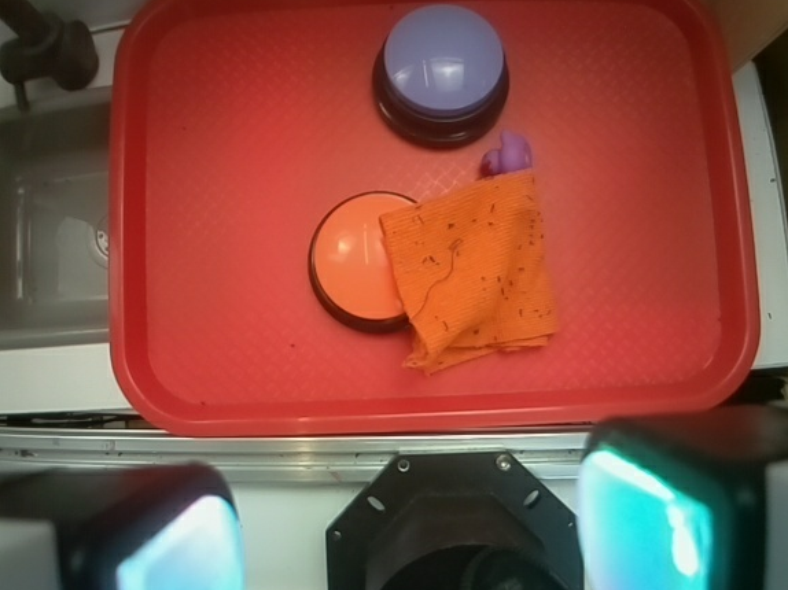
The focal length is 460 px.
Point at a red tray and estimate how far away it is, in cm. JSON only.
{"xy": [162, 198], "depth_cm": 28.8}
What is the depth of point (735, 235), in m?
0.288
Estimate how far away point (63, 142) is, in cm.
29.0
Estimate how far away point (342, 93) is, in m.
0.296
